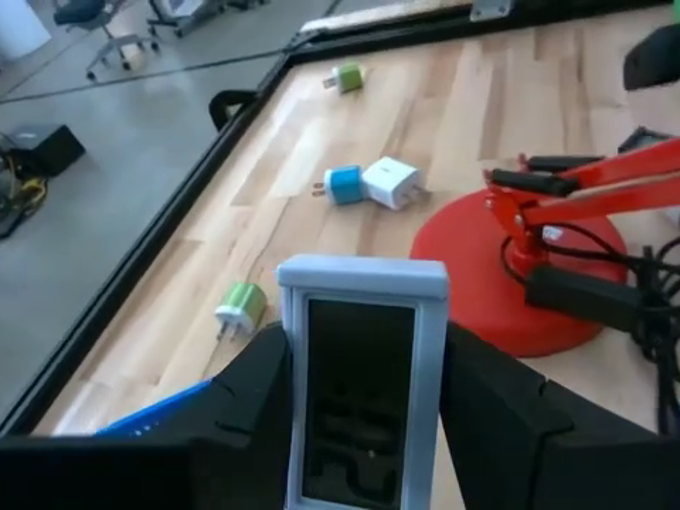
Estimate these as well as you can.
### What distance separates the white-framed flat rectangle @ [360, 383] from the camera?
About 9 centimetres.

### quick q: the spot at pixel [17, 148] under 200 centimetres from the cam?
No.

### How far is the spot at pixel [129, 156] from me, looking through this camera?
About 272 centimetres.

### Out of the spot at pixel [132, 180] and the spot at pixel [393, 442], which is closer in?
The spot at pixel [393, 442].

